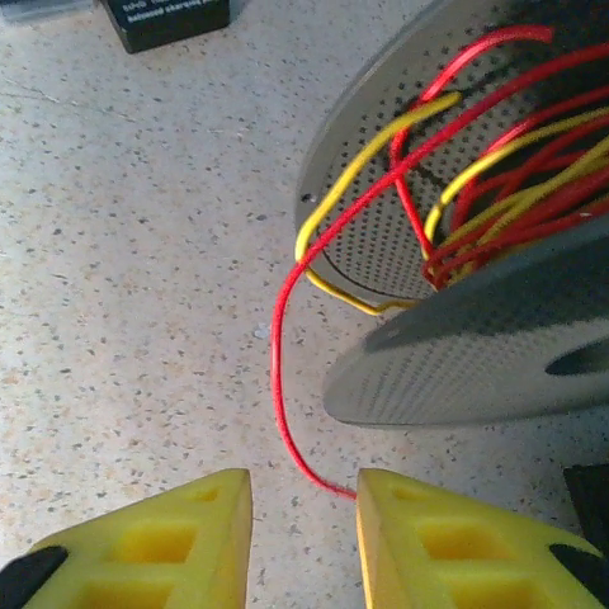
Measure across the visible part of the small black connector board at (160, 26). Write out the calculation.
True size ~ 6.6 cm
Endpoints: (114, 26), (226, 26)
Size in the image = 226 - 114 = 112 px
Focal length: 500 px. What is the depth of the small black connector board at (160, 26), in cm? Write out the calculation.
Distance from the camera = focal length * true size / size in the image = 500 * 6.6 / 112 = 29.5 cm
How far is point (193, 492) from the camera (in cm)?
8.0
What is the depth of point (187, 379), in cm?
23.8
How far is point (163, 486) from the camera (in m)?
0.222
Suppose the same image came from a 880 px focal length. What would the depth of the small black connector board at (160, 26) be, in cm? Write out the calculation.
Distance from the camera = focal length * true size / size in the image = 880 * 6.6 / 112 = 51.9 cm
